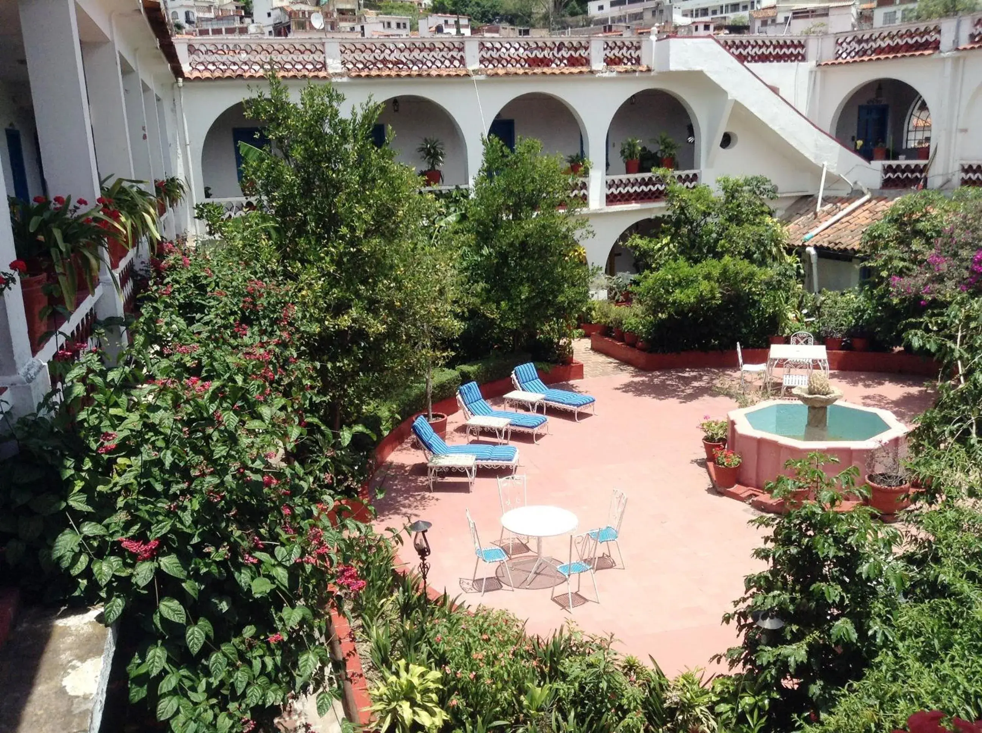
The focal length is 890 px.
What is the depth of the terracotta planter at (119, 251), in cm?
760.5
